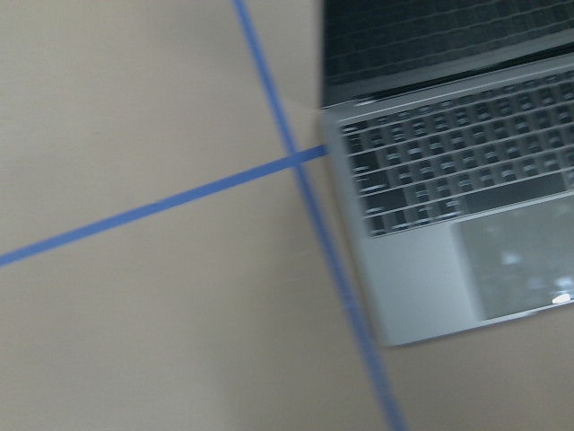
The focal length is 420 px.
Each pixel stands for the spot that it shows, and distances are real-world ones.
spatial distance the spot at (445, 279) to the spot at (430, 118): 14 centimeters
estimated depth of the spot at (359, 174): 36 centimeters
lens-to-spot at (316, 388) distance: 37 centimeters
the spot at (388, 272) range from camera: 37 centimeters
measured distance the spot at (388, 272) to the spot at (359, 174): 9 centimeters
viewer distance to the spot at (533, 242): 35 centimeters
